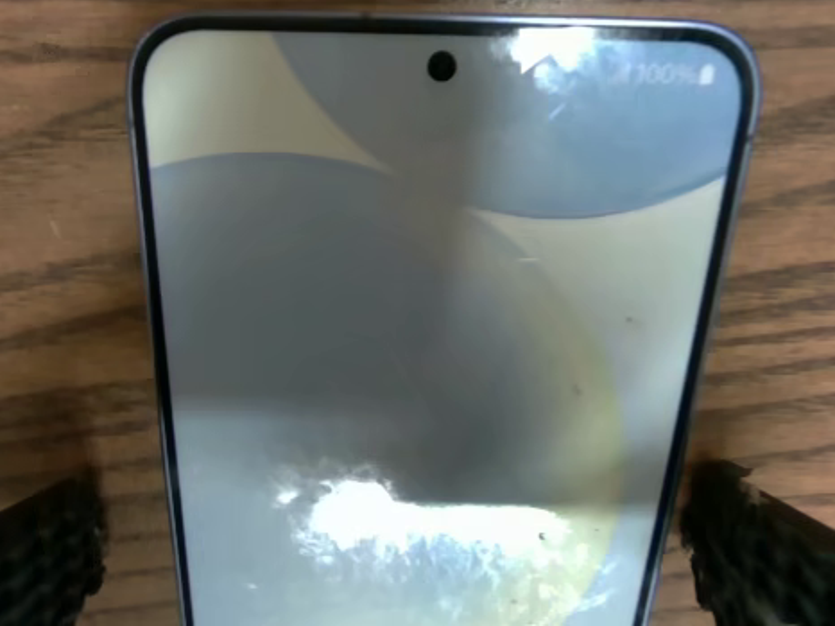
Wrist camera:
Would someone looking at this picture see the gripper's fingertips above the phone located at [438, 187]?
No.

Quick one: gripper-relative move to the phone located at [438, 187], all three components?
0.009 m right; 0.053 m up; 0.002 m forward.

